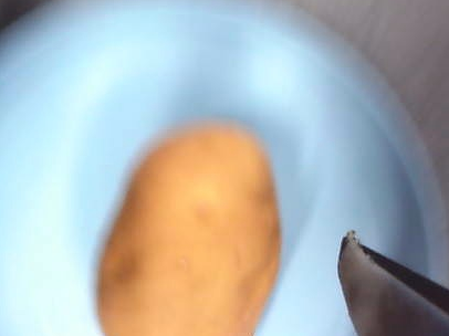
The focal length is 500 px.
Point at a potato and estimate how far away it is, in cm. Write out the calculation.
Position in the image: (190, 255)
Opposite edges: (110, 226), (272, 291)
Size in the image = sqrt((272 - 110)**2 + (291 - 226)**2) = 175 px
Physical size ~ 6.0 cm
Depth = focal length * physical size / size in the image = 500 * 6.0 / 175 = 17.1 cm
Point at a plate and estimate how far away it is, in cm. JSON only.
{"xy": [24, 167], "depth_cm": 22.0}
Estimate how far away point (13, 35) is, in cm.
23.6
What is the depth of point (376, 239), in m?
0.20
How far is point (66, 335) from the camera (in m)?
0.21
